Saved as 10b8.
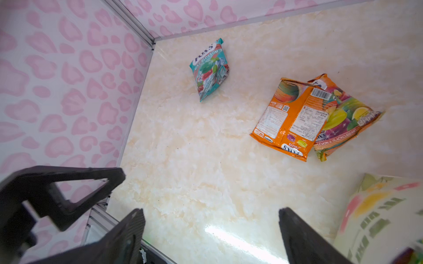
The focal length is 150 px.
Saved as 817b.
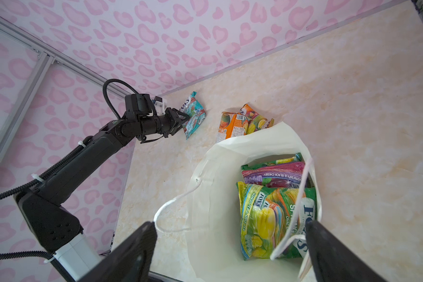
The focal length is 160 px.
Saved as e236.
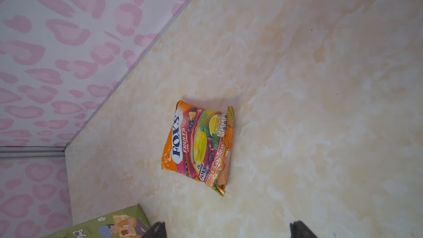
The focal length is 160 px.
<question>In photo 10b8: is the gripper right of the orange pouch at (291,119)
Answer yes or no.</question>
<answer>No</answer>
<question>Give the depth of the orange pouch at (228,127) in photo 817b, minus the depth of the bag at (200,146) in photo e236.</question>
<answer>10.7 inches</answer>
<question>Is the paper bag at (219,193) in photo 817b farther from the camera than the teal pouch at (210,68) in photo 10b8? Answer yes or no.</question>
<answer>No</answer>
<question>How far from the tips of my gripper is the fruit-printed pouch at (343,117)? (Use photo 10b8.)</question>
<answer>13.1 inches</answer>
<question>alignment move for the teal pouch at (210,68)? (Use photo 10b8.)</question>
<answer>0.2 inches right, 1.9 inches up</answer>
